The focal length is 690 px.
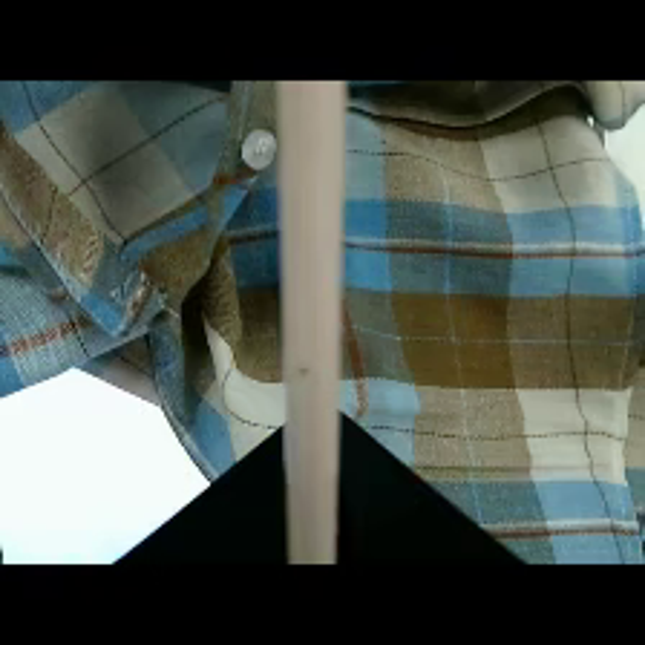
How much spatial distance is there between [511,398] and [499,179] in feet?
0.360

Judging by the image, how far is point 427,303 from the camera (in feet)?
1.089

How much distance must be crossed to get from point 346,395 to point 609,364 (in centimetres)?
13.5

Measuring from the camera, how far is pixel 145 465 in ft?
0.964

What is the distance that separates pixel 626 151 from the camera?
14.71 inches

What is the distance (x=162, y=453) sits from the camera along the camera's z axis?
11.66 inches

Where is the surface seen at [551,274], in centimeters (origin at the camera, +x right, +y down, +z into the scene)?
(12.4, -2.9, 34.1)

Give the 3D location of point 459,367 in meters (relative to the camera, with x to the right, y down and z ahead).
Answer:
(0.078, 0.016, 0.338)

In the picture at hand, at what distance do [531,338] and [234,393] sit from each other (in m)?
0.152

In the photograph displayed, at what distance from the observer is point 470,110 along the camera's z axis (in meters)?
0.361

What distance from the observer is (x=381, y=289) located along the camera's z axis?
326 millimetres

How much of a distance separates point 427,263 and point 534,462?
0.358 feet

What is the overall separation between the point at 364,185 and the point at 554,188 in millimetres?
99

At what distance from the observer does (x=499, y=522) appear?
32.2 cm

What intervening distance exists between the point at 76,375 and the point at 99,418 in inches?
0.80

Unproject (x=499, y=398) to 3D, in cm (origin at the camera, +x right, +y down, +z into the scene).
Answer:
(9.8, 3.2, 34.1)

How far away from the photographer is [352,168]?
1.066ft

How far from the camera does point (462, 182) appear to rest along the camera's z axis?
1.116ft
